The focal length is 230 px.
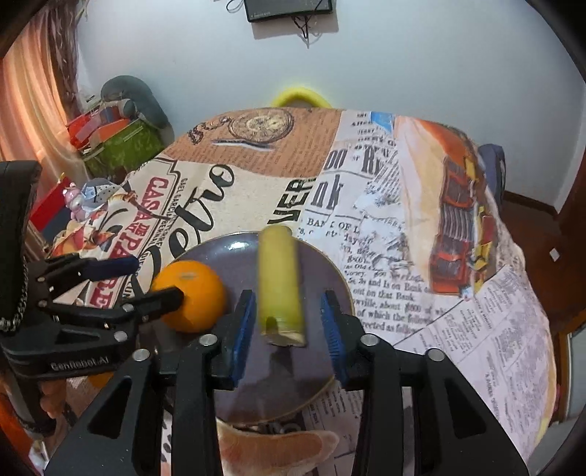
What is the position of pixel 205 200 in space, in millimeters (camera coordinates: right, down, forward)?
(-118, -61, 313)

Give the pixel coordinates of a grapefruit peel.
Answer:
[274,448]

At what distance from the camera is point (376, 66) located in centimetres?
76.5

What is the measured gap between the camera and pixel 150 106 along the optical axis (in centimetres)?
104.4

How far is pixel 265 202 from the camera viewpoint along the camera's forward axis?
30.6 centimetres

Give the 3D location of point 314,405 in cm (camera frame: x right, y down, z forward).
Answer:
(2.1, 12.1, 13.6)

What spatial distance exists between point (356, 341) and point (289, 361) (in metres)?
0.100

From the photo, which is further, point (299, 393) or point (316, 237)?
point (316, 237)

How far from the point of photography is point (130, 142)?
106.7 centimetres

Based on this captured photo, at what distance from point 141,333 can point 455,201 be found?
15.48 inches

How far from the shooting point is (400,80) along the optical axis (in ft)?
2.551

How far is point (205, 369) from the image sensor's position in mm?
62

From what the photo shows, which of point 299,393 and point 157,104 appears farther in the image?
point 157,104

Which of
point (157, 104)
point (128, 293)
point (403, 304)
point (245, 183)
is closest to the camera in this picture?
point (403, 304)

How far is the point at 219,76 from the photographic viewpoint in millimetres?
960

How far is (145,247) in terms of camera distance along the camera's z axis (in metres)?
0.273

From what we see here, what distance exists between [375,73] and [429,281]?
3.535ft

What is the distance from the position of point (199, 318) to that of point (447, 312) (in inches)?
8.54
